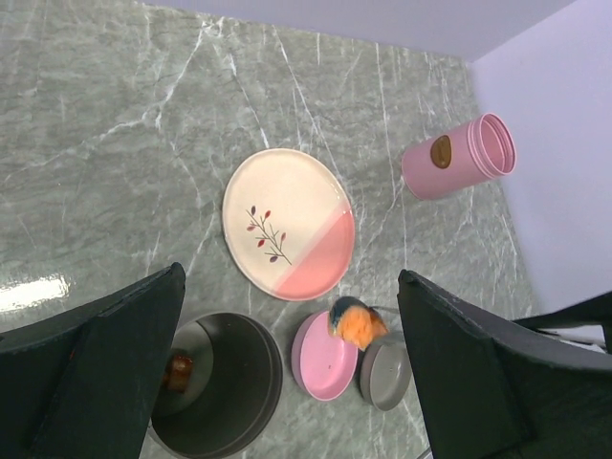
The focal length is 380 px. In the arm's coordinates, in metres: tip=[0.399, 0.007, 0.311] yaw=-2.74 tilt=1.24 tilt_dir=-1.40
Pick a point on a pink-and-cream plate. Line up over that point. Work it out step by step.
Pink-and-cream plate: pixel (288, 214)
Spot straight below the gripper: (138, 314)
Error right in the image ~ 0.172 m
Error up in the image ~ 0.143 m
Image right, in the arm's axes = (cos(yaw), sin(yaw)) = (cos(-2.74), sin(-2.74)) = (-0.920, -0.391)
Image up, in the arm's axes = (-sin(yaw), cos(yaw)) = (0.391, -0.920)
Move = error right * image right + error up * image up = 0.172 * (-0.920, -0.391) + 0.143 * (0.391, -0.920) = (-0.102, -0.199) m
Target = tip + move = (0.399, 0.007) + (-0.102, -0.199) = (0.297, -0.192) m
Length of the move = sqrt((-0.102)**2 + (-0.199)**2) = 0.224 m
Already lined up (within 0.02 m)? 0.224 >= 0.02, so no
